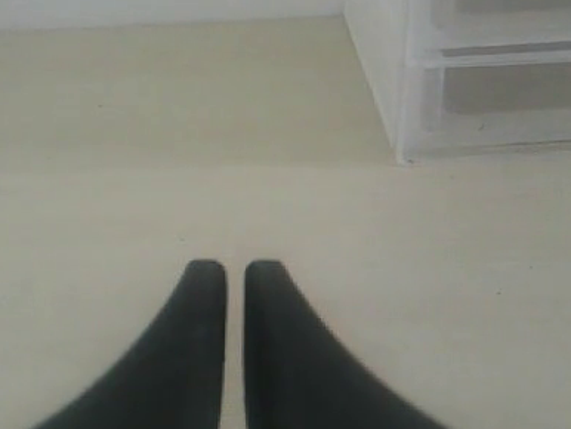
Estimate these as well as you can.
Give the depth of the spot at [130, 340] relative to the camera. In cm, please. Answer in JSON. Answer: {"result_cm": 36.2}
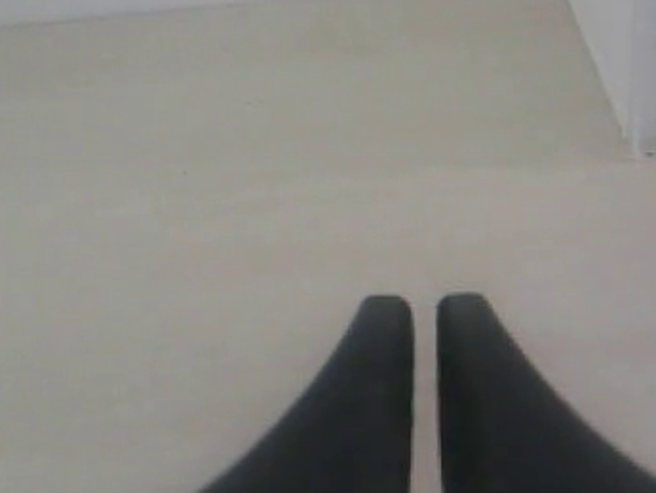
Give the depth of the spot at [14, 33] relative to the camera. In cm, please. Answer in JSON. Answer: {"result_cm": 67.7}
